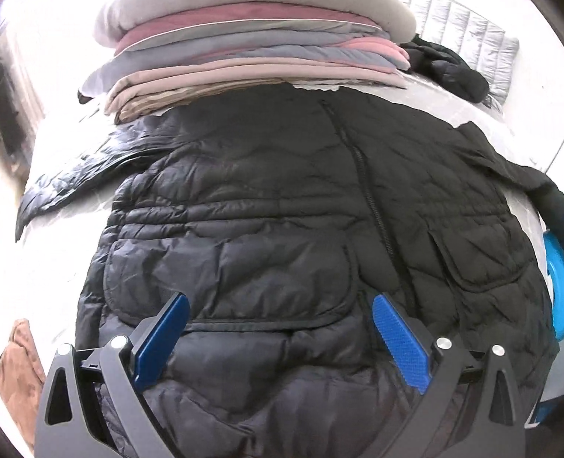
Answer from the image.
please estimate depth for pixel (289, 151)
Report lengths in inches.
10.1
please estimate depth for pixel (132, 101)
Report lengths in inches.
14.8
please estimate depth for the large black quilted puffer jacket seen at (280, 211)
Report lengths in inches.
8.2
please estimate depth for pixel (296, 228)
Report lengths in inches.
7.7
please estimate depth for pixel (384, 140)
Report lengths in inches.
11.3
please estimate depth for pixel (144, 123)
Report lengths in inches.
12.4
